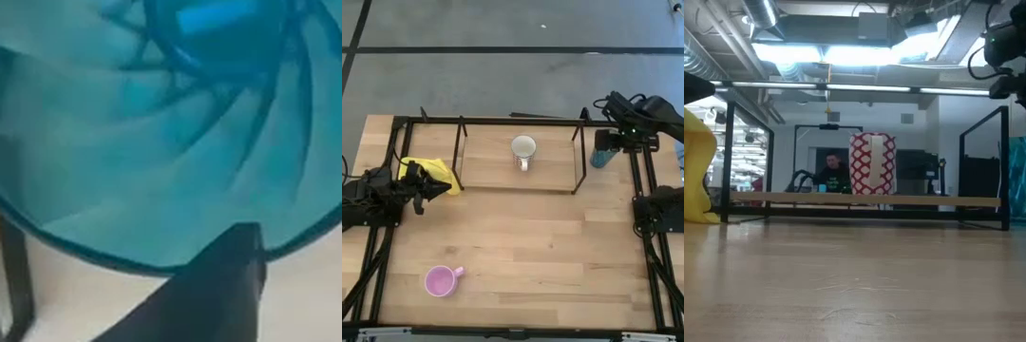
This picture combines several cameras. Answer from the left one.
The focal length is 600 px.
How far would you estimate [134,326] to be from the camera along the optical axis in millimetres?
68

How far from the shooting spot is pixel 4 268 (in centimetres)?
27.5

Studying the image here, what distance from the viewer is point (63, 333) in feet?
0.963

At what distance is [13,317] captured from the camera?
11.04 inches

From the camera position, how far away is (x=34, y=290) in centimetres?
28.9

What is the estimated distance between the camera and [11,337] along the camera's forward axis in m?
0.281
